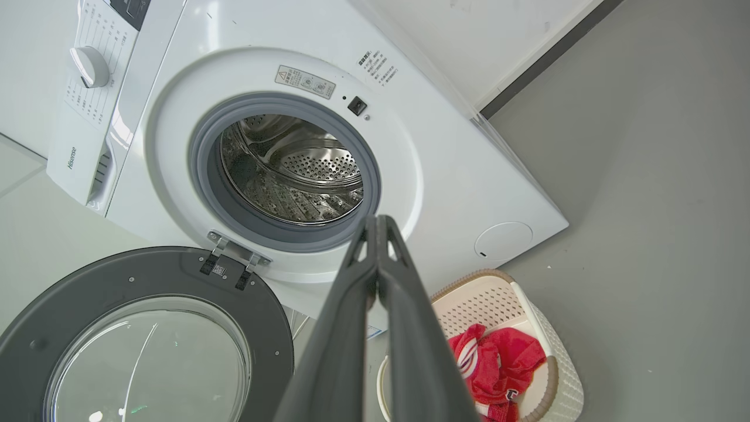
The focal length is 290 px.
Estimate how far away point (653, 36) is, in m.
0.646
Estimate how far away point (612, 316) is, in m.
0.442
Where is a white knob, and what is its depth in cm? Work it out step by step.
Position in the image: (89, 65)
Edges: (79, 71), (104, 59)
Size in pixels = sqrt((104 - 79)**2 + (71 - 59)**2) = 28 px
True size ~ 3.8 cm
Depth = focal length * true size / size in pixels = 290 * 3.8 / 28 = 39.4 cm
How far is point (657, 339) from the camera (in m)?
0.385
